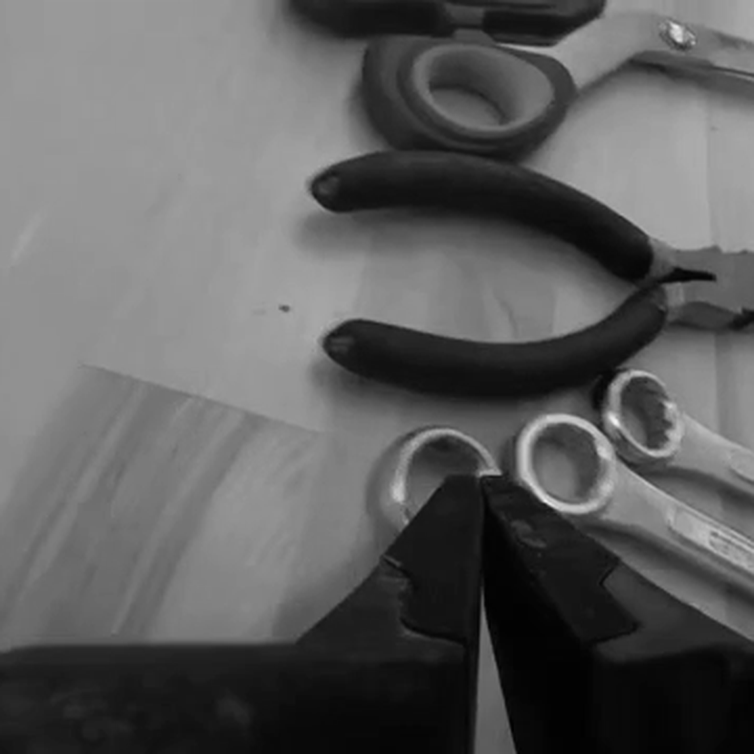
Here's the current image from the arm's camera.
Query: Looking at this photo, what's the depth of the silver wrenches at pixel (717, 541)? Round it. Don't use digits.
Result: Fourteen centimetres.
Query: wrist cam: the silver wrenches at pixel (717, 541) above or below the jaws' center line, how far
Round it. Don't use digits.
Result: Down by two centimetres.
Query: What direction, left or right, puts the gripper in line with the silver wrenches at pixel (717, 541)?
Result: Right.
